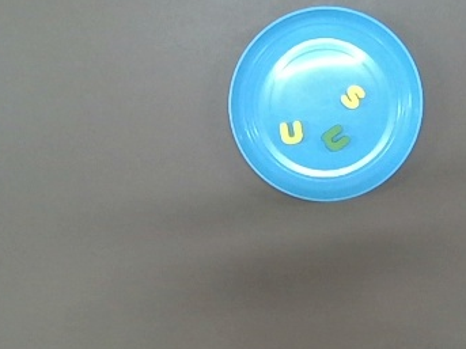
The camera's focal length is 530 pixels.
distance camera the round mid-blue plate
Give it in centimeters. Round it. Leave out the unit.
Answer: 55
How wide must the gripper open to fit around the round mid-blue plate? Give it in centimeters. Round it. Leave out the unit.
Answer: 20
